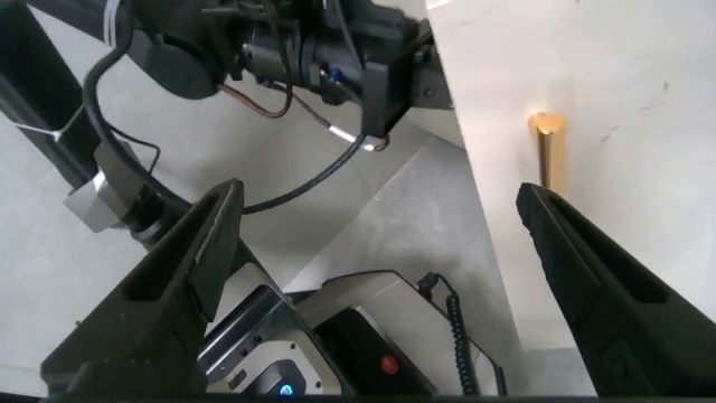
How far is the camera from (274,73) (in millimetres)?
334

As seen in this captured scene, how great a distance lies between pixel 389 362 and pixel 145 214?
1.414ft

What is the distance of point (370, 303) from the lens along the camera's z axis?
26.14 inches

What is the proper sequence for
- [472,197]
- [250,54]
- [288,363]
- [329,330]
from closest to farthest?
[250,54]
[288,363]
[329,330]
[472,197]

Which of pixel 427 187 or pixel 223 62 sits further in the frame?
pixel 427 187

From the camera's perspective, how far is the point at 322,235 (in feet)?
3.495

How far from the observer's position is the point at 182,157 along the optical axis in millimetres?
729

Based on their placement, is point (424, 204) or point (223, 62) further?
point (424, 204)

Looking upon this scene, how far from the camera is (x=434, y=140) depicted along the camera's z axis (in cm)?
110.7

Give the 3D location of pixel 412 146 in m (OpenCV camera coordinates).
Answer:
(0.166, -0.162, 1.090)

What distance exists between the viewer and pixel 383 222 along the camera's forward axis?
1.048 m

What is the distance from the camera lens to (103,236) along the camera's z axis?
0.685 m

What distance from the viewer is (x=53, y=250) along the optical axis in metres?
0.648

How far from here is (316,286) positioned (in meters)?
1.038

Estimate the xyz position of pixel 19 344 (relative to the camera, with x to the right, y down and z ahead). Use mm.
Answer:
(-633, 270, 686)

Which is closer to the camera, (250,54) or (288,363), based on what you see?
(250,54)

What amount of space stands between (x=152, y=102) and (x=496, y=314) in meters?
0.804

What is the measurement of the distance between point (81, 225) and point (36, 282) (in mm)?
130

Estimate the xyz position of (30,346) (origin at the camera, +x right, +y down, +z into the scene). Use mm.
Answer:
(-626, 280, 702)

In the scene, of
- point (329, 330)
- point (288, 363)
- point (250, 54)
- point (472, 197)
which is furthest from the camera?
point (472, 197)

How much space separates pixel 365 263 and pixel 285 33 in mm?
767

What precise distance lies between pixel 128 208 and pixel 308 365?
30.9 centimetres

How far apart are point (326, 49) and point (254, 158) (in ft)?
1.789
